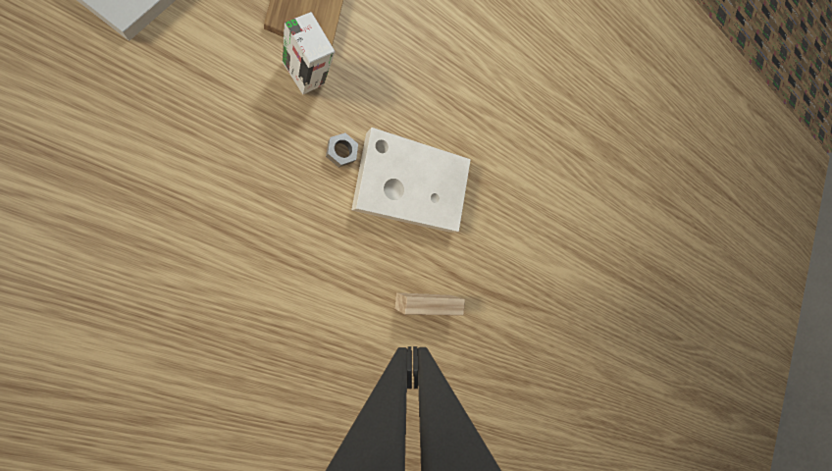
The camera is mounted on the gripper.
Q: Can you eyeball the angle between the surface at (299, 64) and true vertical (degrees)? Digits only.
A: 0
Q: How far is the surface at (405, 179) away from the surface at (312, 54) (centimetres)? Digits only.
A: 16.0
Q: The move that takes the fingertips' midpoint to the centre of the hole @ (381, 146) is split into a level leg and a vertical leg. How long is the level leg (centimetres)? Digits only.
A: 17.3
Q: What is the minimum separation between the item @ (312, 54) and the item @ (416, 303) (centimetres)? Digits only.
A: 25.6
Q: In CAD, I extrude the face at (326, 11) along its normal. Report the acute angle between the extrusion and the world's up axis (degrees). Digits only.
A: 0
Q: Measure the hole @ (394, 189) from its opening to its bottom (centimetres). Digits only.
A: 1.1
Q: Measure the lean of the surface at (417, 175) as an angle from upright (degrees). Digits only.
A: 90
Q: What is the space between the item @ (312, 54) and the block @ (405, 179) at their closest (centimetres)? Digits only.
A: 7.1
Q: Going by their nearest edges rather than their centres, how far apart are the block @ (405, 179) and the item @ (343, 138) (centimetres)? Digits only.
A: 0.9
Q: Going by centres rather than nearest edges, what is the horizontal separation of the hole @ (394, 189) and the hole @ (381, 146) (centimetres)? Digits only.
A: 5.1
